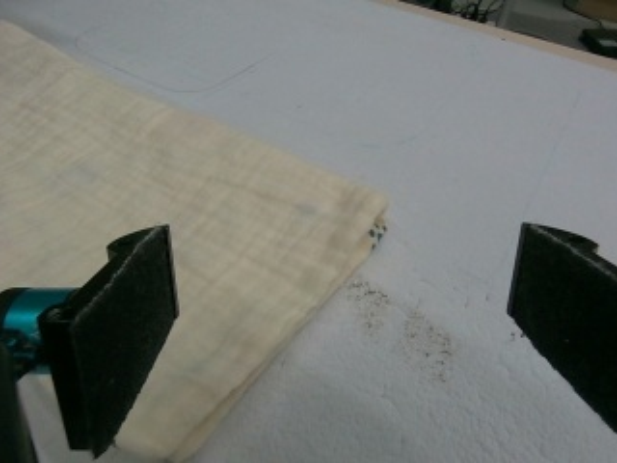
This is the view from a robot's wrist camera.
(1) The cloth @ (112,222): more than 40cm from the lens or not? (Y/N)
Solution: N
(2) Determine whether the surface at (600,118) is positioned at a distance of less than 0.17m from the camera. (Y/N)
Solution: N
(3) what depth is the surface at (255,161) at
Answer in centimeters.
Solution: 21.8cm
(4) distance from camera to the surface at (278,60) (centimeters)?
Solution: 31.0cm
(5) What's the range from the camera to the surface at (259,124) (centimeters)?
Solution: 25.5cm
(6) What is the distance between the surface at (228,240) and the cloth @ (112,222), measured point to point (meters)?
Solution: 0.057m
